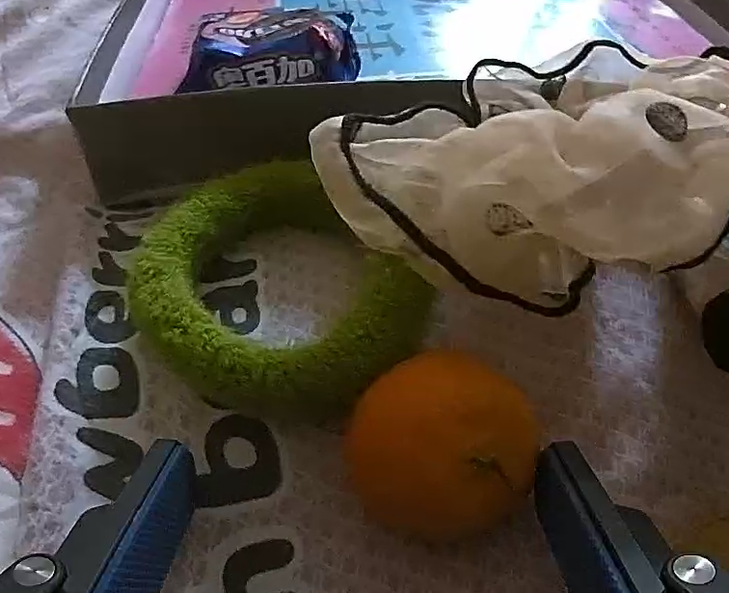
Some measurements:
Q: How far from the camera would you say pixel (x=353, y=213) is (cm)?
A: Close to 11.0 cm.
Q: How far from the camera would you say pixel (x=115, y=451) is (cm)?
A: Close to 12.2 cm.
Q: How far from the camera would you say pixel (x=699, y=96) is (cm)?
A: Close to 10.5 cm.
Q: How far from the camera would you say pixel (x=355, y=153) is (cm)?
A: Close to 11.1 cm.
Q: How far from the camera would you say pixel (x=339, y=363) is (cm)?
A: Close to 12.0 cm.
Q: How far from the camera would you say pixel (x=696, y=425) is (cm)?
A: Close to 13.0 cm.
